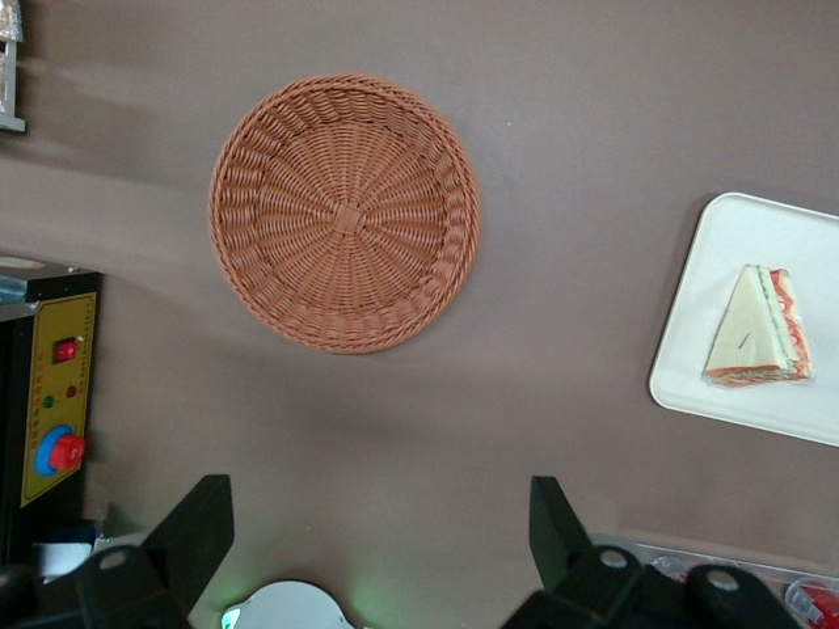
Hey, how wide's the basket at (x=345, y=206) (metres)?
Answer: 0.288
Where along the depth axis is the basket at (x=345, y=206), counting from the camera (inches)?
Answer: 23.0
